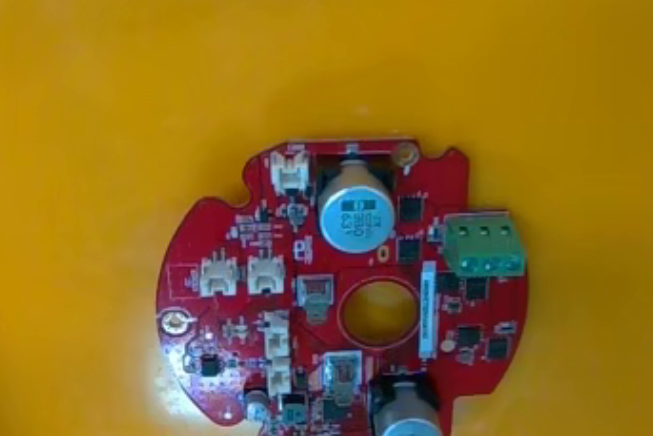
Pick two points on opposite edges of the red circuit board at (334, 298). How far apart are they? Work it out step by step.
Actual span ≈ 9.1 cm
Endpoints: (156, 303), (526, 294)
Apparent span = √((526 - 156)² + (303 - 294)²) = 370 px
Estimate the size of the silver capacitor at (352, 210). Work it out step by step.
Actual span ≈ 1.7 cm
Endpoints: (328, 183), (381, 242)
Apparent span = √((381 - 328)² + (242 - 183)²) = 79 px
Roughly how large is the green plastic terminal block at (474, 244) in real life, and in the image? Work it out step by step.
Actual span ≈ 1.7 cm
Endpoints: (444, 244), (520, 244)
Apparent span = 520 - 444 = 76 px
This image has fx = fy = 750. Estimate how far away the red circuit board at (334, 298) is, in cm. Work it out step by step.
Distance from the camera = focal length · actual span / apparent span = 750 · 9.1 / 370 = 18.4 cm
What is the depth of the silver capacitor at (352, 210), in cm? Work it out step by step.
Distance from the camera = focal length · actual span / apparent span = 750 · 1.7 / 79 = 16.1 cm
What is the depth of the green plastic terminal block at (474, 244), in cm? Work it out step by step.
Distance from the camera = focal length · actual span / apparent span = 750 · 1.7 / 76 = 16.8 cm
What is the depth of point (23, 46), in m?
0.17
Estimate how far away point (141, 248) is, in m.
0.19
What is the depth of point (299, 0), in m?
0.17
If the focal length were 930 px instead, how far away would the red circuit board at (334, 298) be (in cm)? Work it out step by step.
Distance from the camera = focal length · actual span / apparent span = 930 · 9.1 / 370 = 22.9 cm
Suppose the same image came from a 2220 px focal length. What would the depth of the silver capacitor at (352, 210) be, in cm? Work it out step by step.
Distance from the camera = focal length · actual span / apparent span = 2220 · 1.7 / 79 = 47.8 cm
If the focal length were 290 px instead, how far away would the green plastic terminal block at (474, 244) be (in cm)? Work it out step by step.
Distance from the camera = focal length · actual span / apparent span = 290 · 1.7 / 76 = 6.5 cm
